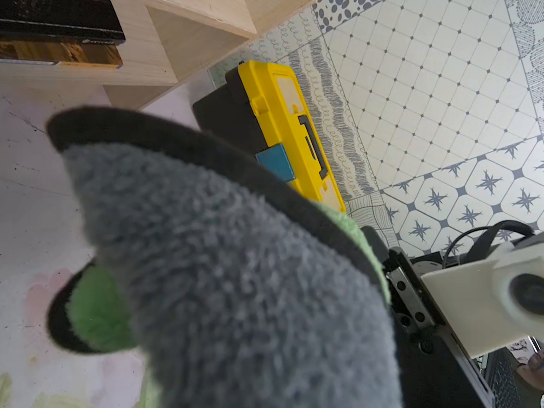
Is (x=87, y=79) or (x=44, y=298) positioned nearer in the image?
(x=87, y=79)

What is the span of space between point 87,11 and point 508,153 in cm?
70.6

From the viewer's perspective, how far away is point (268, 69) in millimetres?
561

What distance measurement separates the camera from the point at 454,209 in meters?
0.647

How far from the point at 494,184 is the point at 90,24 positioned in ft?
2.332

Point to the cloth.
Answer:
[238, 302]

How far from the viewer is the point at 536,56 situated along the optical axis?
0.500 metres

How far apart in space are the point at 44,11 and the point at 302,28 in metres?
0.533

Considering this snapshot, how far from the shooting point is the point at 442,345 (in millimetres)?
162

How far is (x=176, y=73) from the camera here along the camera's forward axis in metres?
0.428

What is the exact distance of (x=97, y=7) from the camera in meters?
0.315

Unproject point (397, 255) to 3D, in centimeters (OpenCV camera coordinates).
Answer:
(8.2, 3.2, 19.4)

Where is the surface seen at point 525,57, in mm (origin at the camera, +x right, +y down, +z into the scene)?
(477, -258, 508)

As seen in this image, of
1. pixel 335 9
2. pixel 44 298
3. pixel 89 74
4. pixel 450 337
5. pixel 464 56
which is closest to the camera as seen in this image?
pixel 450 337

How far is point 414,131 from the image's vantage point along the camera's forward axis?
636 mm

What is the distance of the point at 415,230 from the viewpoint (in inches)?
27.54

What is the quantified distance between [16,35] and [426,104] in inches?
24.83

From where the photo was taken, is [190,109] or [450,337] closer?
[450,337]
